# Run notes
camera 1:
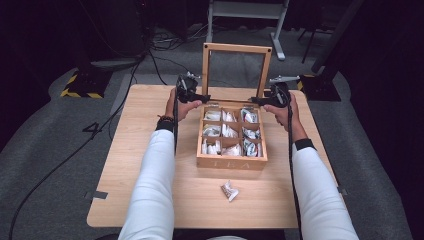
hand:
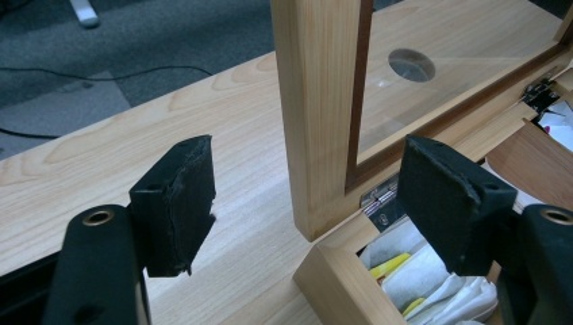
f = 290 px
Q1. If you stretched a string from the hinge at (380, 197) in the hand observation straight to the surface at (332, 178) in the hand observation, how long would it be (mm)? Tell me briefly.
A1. 42 mm

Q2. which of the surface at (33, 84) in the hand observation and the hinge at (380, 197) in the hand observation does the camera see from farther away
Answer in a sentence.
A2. It would be the surface at (33, 84) in the hand observation.

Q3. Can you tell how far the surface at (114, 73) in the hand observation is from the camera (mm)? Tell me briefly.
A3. Roughly 1120 mm.

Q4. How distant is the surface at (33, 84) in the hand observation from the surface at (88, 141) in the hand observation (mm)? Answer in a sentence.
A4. They're about 1162 mm apart.

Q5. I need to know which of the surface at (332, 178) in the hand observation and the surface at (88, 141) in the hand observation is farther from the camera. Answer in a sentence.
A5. The surface at (88, 141) in the hand observation is further.

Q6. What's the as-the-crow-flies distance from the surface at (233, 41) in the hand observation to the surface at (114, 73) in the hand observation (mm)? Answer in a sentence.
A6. I get 499 mm.

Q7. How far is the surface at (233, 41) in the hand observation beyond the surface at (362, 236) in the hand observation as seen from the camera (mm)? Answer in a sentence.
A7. The gap is 1167 mm.

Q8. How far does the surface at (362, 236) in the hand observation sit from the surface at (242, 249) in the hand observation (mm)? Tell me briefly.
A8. Estimated: 92 mm.

